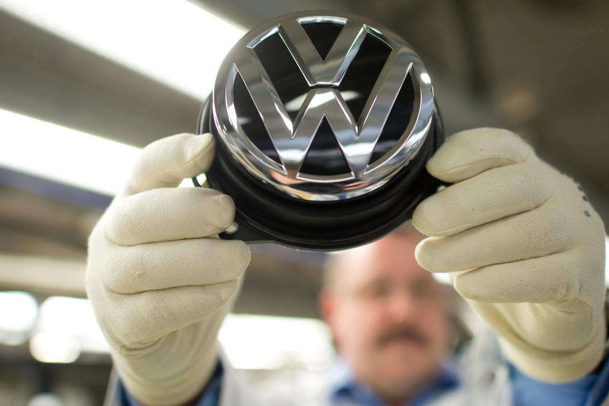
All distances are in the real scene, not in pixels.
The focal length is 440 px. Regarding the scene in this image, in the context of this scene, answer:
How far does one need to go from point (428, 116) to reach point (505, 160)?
0.17m

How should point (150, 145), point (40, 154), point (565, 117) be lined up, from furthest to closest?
point (565, 117), point (40, 154), point (150, 145)

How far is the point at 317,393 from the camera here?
6.05 ft

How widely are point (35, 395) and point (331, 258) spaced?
2.02m

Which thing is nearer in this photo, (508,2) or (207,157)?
(207,157)

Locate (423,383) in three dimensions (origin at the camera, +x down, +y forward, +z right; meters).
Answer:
(0.72, 1.75, 0.47)

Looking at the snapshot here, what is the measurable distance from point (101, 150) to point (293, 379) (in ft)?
6.32

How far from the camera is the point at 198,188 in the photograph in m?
0.55

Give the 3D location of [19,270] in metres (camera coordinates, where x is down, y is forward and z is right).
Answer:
(0.51, 3.35, -2.12)

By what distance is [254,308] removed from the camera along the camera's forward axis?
168 inches

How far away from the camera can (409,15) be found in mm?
2390

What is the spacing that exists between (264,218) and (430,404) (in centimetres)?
144

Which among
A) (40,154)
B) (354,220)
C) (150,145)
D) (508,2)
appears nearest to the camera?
(354,220)

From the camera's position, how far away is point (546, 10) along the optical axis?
220cm

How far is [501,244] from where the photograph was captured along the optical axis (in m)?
0.56

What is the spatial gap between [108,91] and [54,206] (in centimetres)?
135

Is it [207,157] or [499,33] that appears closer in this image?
[207,157]

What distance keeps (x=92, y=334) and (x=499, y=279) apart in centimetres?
382

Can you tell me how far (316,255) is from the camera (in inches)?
116

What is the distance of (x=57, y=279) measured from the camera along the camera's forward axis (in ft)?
11.1

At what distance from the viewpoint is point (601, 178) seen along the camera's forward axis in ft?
12.7

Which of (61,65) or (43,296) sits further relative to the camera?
(43,296)

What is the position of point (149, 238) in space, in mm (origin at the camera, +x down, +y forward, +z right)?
(46, 578, -201)
